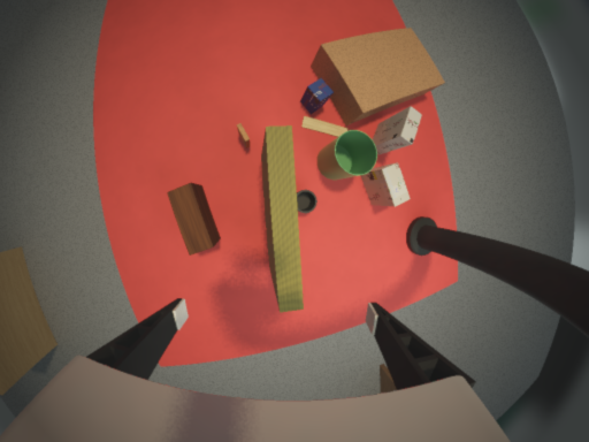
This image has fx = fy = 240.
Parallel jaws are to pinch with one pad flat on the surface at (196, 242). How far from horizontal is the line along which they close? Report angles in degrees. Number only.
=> 90
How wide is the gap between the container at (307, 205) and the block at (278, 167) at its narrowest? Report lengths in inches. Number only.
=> 0.8
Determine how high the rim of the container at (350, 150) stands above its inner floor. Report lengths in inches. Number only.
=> 4.0
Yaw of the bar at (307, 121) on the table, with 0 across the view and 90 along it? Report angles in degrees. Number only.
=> 12
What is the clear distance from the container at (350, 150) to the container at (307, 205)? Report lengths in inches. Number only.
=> 1.8
